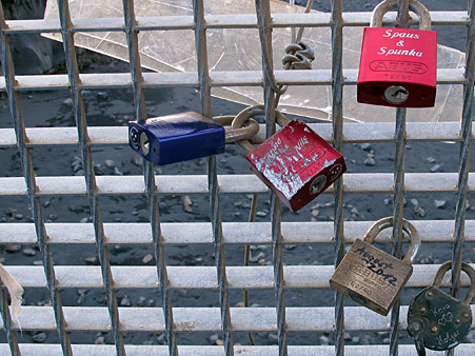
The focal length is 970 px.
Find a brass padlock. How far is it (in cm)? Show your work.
Position in the image: (375, 270)
Edges: (352, 298), (411, 223)
Size in the image = √((411 − 352)² + (298 − 223)²) = 95 px
Real size ≈ 5.2 cm
Depth = focal length × real size / size in the image = 970 × 5.2 / 95 = 53.1 cm
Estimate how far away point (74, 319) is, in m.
0.61
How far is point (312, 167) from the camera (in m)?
0.50
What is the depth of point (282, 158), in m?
0.51
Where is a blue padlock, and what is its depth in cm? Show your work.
Position in the image: (183, 136)
Edges: (127, 140), (257, 131)
Size in the image = √((257 − 127)² + (140 − 131)²) = 130 px
Real size ≈ 6.8 cm
Depth = focal length × real size / size in the image = 970 × 6.8 / 130 = 50.7 cm
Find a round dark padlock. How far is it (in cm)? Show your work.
Position in the image: (440, 314)
Edges: (417, 354), (469, 264)
Size in the image = √((469 − 417)² + (354 − 264)²) = 104 px
Real size ≈ 5.9 cm
Depth = focal length × real size / size in the image = 970 × 5.9 / 104 = 55.0 cm
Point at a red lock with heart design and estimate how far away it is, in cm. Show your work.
Position in the image: (293, 160)
Edges: (235, 118), (329, 185)
Size in the image = √((329 − 235)² + (185 − 118)²) = 115 px
Real size ≈ 6.1 cm
Depth = focal length × real size / size in the image = 970 × 6.1 / 115 = 51.5 cm
